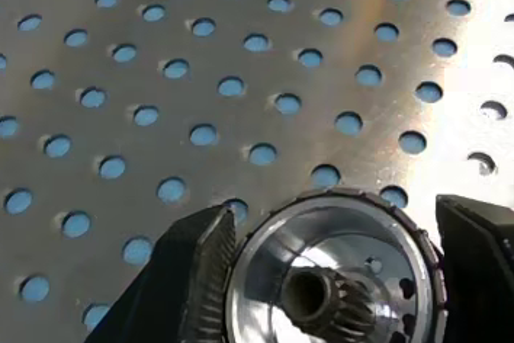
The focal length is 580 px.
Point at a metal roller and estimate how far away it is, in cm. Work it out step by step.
Pixel: (330, 330)
Opposite edges: (227, 313), (445, 313)
Apparent span = 445 - 227 = 218 px
Actual span ~ 3.5 cm
Distance from the camera = focal length * actual span / apparent span = 580 * 3.5 / 218 = 9.3 cm
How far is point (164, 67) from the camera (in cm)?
15.5
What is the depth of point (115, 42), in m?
0.160
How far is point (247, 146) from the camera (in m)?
0.138
